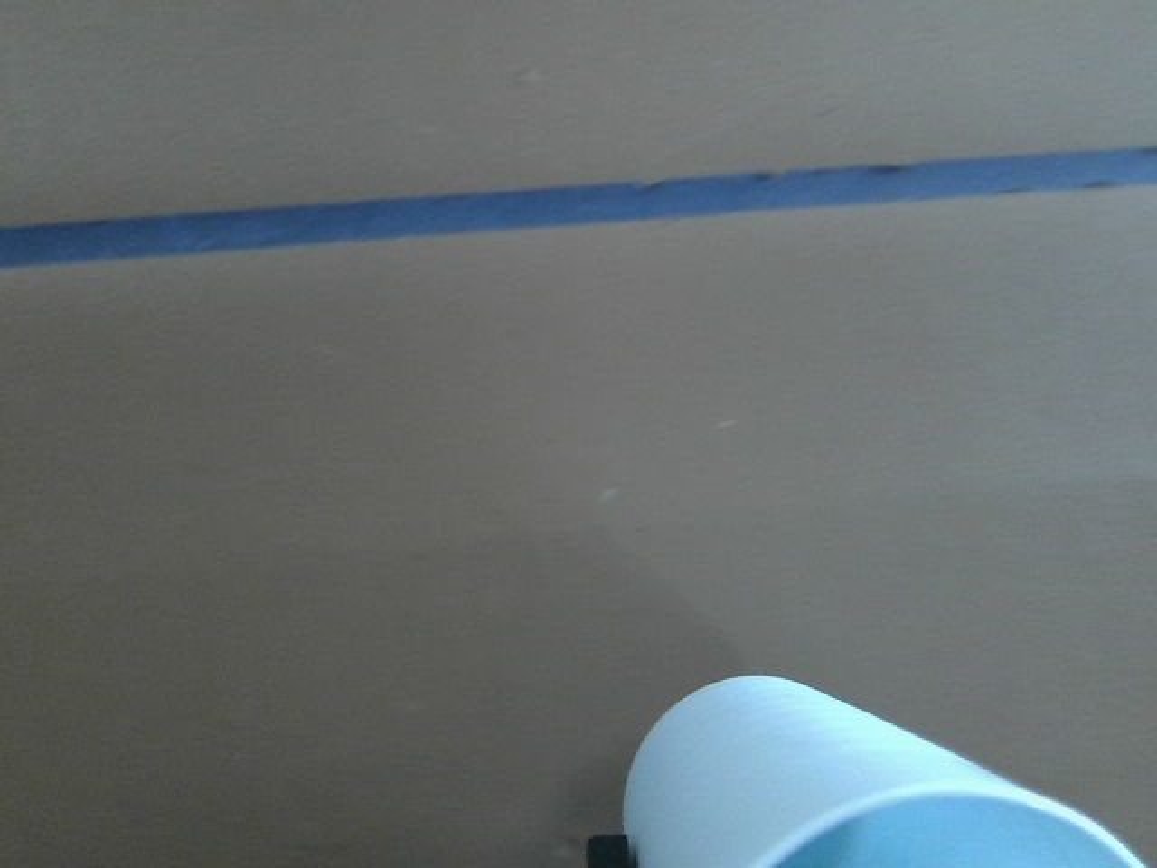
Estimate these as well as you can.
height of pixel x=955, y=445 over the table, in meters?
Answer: 0.000 metres.
